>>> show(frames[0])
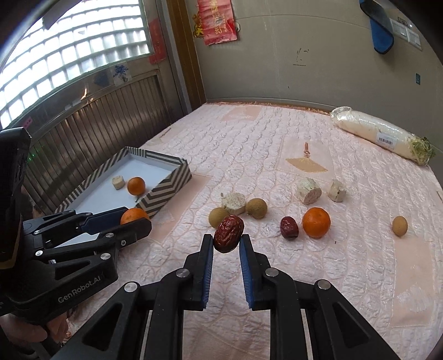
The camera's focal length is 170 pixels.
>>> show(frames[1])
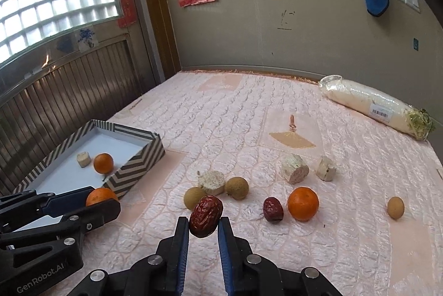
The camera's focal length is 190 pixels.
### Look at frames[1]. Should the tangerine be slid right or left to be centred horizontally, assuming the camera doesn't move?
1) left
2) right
1)

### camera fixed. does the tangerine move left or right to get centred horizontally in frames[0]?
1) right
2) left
2)

